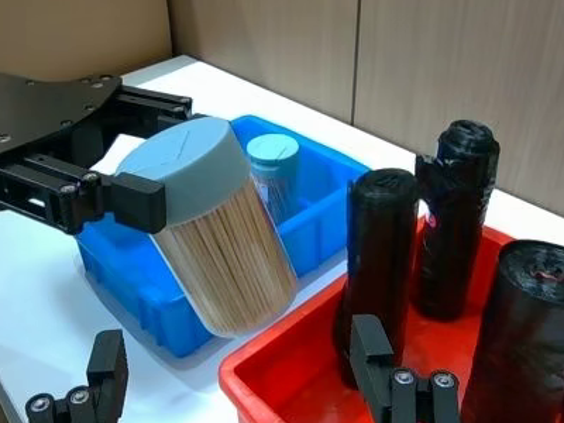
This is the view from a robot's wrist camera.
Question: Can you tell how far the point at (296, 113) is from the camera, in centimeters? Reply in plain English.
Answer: Measured from the camera, the point at (296, 113) is 77 cm away.

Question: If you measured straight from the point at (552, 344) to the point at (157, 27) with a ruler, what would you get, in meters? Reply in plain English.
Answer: A straight line from the point at (552, 344) to the point at (157, 27) would be 0.82 m long.

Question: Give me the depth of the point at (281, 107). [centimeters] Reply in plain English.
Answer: From the viewpoint of this photo, the point at (281, 107) is 79 cm away.

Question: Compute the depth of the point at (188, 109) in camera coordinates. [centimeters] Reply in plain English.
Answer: The camera is separated from the point at (188, 109) by 25 cm.

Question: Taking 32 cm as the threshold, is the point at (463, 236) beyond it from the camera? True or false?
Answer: true

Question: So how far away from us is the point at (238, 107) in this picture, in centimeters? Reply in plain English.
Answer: Along the camera's viewing axis, the point at (238, 107) is 79 cm out.

